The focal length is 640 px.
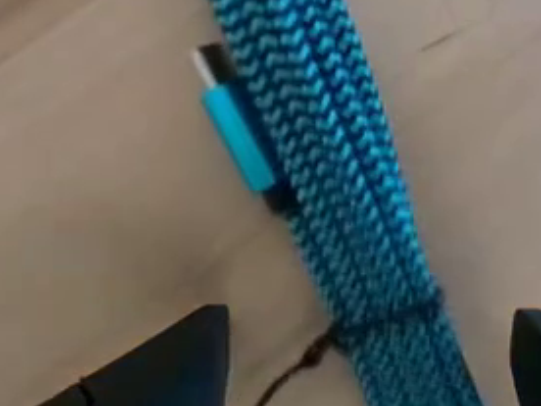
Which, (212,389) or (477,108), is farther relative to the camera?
(477,108)

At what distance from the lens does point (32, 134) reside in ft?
0.384

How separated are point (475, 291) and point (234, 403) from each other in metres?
0.053

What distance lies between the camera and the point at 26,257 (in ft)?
0.390

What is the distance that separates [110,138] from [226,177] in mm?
22

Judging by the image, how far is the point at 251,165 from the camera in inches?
4.43

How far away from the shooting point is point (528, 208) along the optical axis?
0.123 metres

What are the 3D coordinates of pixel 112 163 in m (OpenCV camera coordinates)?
(-0.029, -0.007, 0.118)

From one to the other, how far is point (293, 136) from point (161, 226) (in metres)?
0.030

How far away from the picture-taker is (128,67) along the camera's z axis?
0.117 meters

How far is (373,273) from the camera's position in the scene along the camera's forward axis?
0.114 metres

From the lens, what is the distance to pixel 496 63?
0.393 ft

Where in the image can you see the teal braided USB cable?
(334, 159)

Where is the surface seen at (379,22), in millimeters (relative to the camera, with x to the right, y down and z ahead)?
(20, -33, 118)

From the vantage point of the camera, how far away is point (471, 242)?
0.123m

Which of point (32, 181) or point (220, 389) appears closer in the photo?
point (220, 389)

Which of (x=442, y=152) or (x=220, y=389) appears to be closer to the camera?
(x=220, y=389)

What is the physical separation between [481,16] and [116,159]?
0.073 meters
